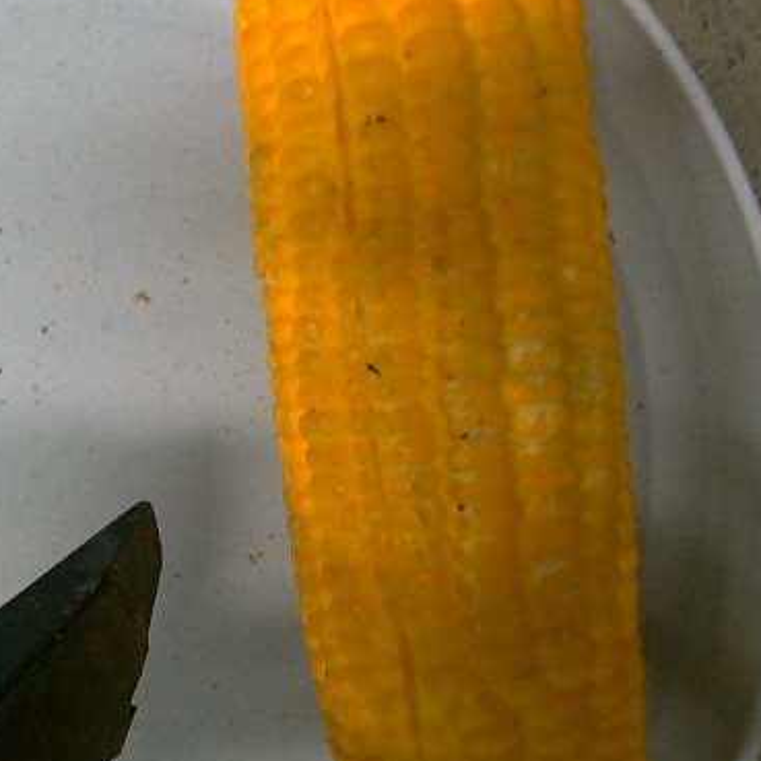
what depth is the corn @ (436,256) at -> about 9.0 centimetres
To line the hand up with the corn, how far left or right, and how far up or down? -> left 0.6 centimetres, then up 3.2 centimetres
